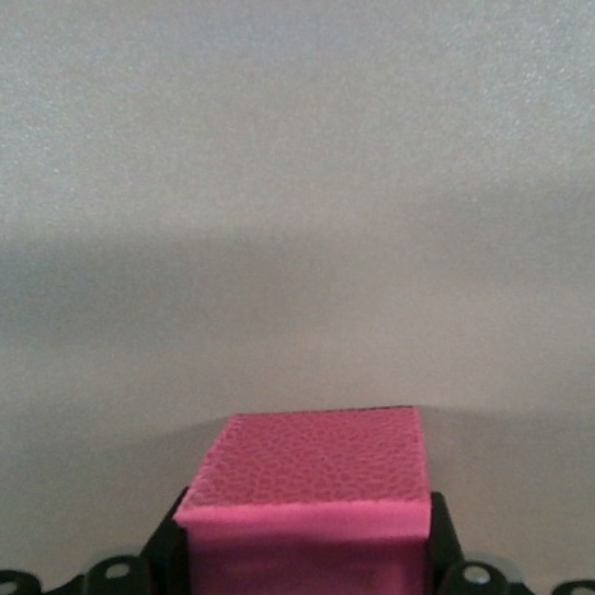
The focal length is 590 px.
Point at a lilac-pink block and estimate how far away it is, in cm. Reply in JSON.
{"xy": [305, 509], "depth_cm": 13.0}
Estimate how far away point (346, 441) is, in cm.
16.1
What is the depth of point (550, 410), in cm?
18.6
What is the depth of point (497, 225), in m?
0.172
